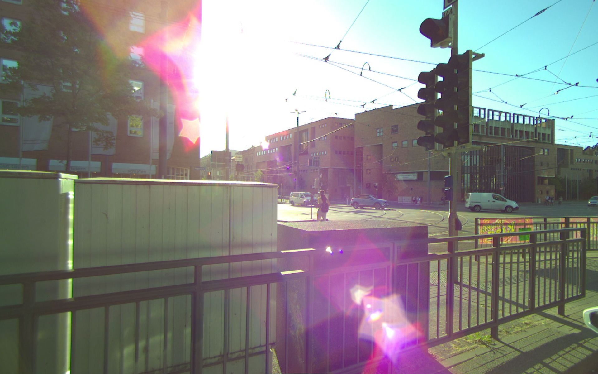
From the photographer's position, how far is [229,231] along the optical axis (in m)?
11.9

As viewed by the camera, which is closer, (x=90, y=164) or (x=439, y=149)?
(x=439, y=149)

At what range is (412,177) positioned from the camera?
74.2 meters

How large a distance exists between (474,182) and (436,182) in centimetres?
943

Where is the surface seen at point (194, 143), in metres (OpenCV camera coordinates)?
(-9.55, -3.95, 27.48)

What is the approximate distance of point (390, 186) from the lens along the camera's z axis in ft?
202

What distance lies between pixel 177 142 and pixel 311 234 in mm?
19902

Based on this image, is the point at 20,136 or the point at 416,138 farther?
the point at 20,136

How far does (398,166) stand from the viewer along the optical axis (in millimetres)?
67502

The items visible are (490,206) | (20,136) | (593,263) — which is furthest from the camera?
(490,206)

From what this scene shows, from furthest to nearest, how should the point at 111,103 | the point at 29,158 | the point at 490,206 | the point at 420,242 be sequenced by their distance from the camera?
the point at 490,206 > the point at 29,158 > the point at 111,103 > the point at 420,242

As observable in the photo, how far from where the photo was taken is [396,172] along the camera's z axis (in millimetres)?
68088

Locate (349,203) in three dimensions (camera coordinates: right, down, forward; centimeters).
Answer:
(556, 161, 3551)

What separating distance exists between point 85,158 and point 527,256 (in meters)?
27.5

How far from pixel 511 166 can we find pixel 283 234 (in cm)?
7221

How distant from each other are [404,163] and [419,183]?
212 inches

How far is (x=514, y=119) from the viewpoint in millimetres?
71976

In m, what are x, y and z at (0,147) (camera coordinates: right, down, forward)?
(-20.82, -2.75, 21.21)

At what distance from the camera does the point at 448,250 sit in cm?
872

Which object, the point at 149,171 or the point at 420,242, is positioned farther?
the point at 149,171

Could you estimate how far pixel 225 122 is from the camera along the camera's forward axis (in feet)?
107

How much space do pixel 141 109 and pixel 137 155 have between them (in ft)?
46.9

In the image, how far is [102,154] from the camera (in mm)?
24020
